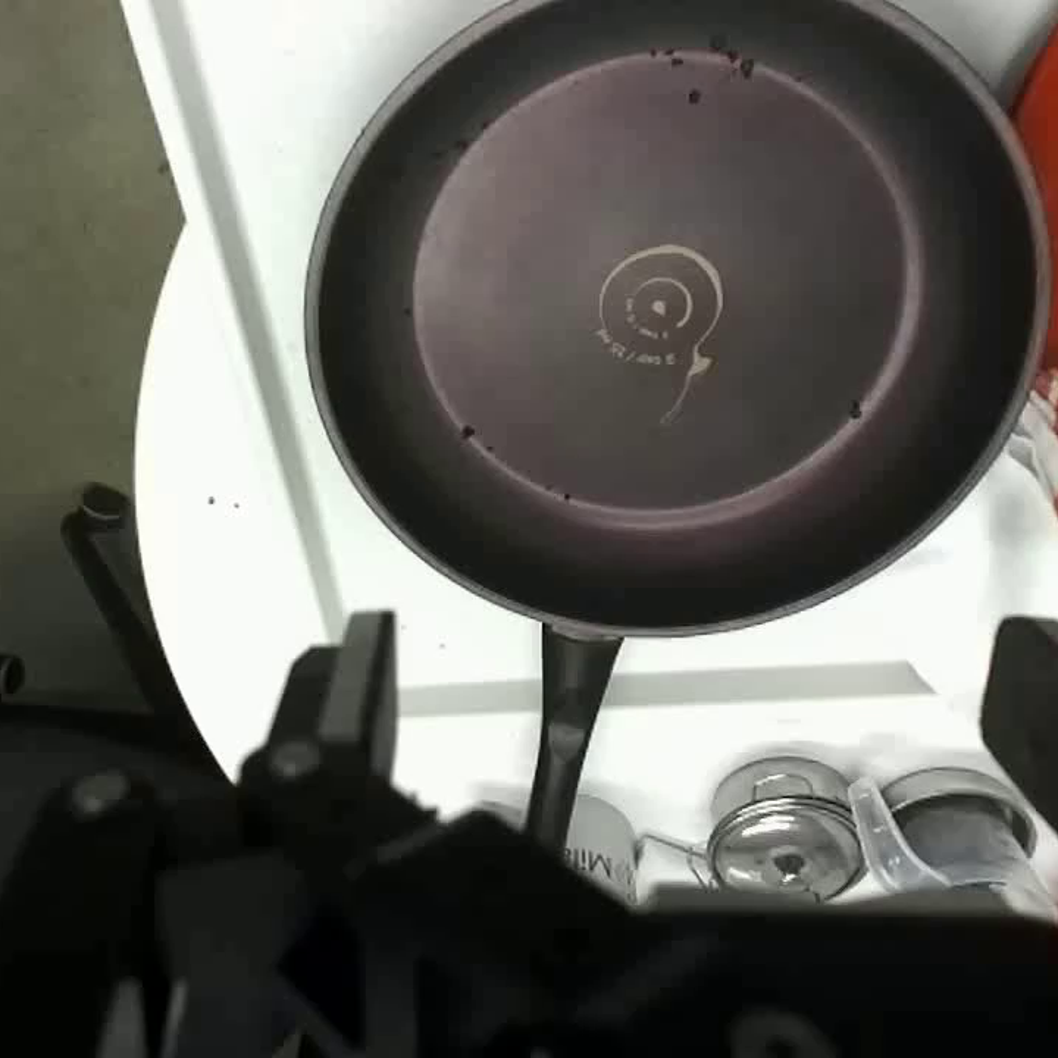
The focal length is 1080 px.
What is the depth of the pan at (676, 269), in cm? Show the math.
Real span ≈ 31.2 cm
Edge pixels: (397, 535), (958, 56)
Apparent span = √((958 − 397)² + (535 − 56)²) = 738 px
Distance from the camera = focal length × real span ÷ apparent span = 1080 × 31.2 ÷ 738 = 45.7 cm
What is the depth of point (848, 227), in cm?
48.0
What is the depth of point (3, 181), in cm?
134.9
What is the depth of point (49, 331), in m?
1.459
